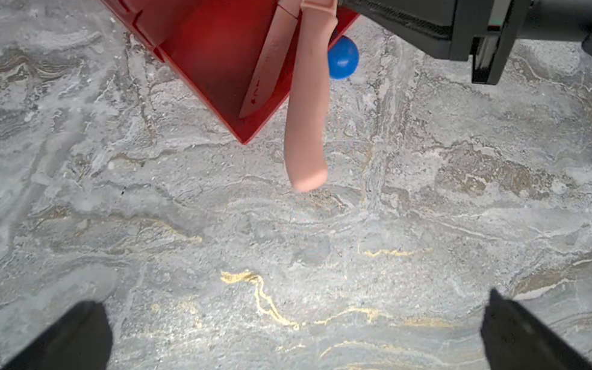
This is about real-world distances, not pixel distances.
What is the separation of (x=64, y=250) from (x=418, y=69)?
30.3 centimetres

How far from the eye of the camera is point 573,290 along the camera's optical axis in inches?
15.76

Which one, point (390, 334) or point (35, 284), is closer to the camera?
point (35, 284)

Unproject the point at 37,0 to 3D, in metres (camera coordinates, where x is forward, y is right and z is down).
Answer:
(0.270, -0.184, -0.123)

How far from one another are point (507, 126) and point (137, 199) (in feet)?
1.055

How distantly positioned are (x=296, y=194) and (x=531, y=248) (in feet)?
0.741

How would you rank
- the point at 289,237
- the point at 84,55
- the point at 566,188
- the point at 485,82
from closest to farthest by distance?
1. the point at 485,82
2. the point at 84,55
3. the point at 289,237
4. the point at 566,188

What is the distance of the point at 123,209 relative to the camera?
11.99 inches

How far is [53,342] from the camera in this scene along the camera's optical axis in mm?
86

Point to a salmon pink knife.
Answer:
[309, 105]

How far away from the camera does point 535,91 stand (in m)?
0.367

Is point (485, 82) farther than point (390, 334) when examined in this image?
No

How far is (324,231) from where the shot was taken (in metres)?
0.340

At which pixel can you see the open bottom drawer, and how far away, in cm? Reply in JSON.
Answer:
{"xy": [210, 51], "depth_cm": 29.6}

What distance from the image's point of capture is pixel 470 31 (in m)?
0.180

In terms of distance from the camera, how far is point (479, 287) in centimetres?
37.8

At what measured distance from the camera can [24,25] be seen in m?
0.271

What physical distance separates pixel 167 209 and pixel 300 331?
0.453 ft

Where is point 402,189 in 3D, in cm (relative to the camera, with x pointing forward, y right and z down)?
(35.0, 9.1, 0.1)
